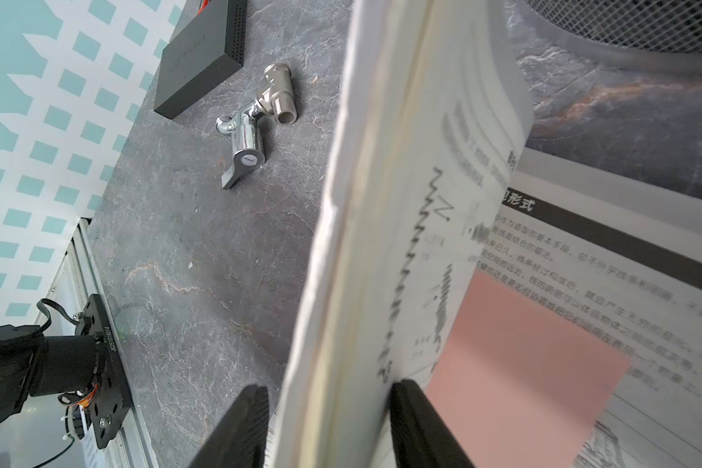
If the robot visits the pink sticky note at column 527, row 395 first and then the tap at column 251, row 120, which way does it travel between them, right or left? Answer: left
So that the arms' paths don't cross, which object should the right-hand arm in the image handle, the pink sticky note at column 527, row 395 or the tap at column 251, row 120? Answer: the pink sticky note
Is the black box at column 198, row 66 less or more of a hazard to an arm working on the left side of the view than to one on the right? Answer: more
